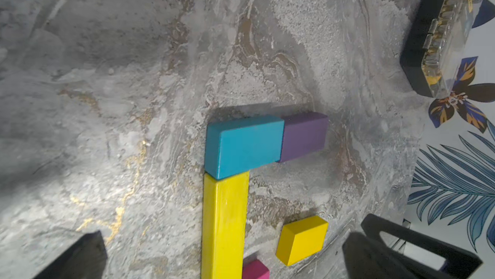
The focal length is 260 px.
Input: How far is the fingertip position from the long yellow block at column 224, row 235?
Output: It measures 8.1 cm.
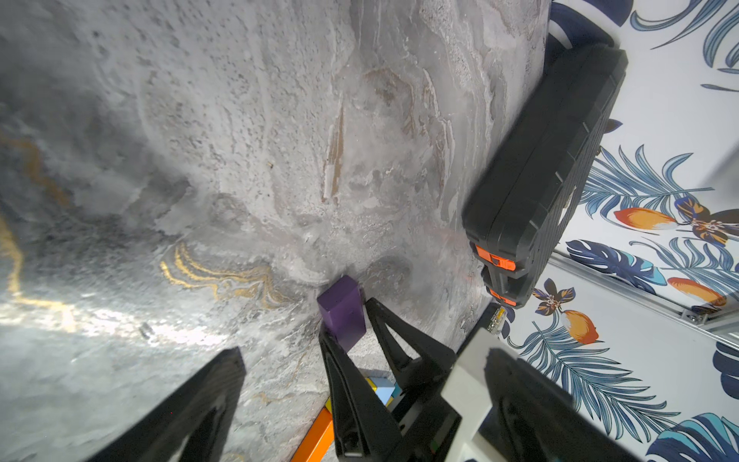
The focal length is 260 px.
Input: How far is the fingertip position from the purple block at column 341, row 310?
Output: It measures 9.2 cm.
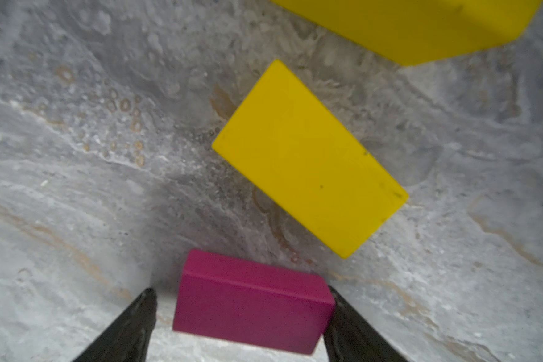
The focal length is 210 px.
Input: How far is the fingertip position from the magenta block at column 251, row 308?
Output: It measures 1.4 cm.
